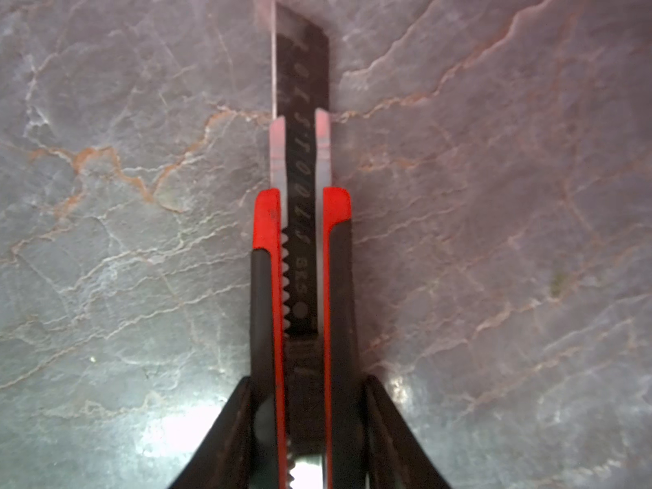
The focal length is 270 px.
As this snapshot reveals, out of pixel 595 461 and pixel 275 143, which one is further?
pixel 595 461

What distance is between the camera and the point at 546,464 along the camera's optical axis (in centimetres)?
10.6

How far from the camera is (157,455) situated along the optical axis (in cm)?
9.9

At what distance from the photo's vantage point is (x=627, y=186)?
0.10m

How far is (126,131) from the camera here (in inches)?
3.45

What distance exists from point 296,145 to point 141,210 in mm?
58

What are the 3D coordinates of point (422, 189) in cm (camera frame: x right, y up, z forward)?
(3.2, 1.7, 9.5)

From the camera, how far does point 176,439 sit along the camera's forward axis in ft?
0.32

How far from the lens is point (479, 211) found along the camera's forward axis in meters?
0.10

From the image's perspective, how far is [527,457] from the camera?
0.11 meters

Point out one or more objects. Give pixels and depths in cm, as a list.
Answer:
- red-and-black utility knife (302, 275): 8.1 cm

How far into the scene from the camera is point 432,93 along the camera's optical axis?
3.62 inches

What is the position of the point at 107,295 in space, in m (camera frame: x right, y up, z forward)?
(-0.078, -0.017, 0.092)

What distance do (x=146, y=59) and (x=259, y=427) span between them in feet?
0.37

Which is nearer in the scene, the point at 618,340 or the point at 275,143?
the point at 275,143

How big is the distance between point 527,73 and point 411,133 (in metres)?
0.04

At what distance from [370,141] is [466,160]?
0.03 metres
